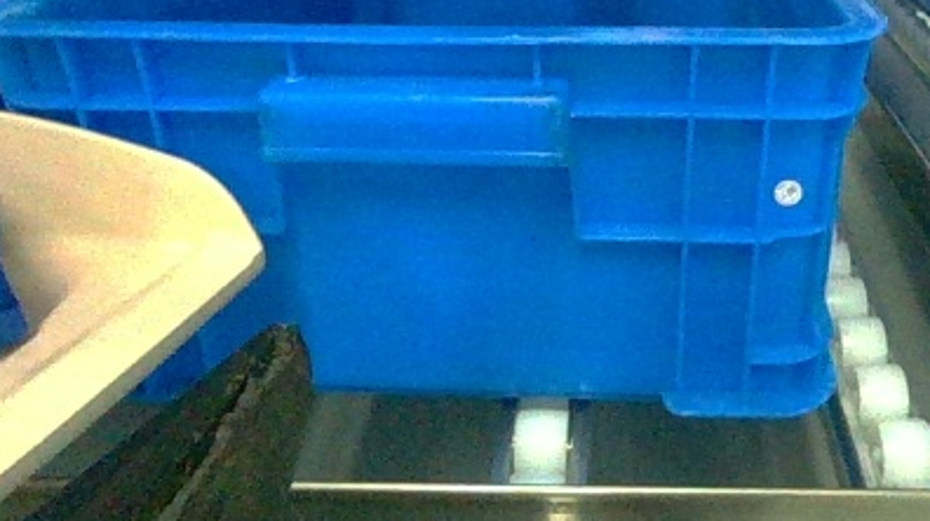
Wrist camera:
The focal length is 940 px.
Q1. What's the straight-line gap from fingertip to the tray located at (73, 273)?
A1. 11.5 inches

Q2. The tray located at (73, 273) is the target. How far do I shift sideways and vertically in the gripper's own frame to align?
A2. left: 7.6 inches / down: 5.0 inches

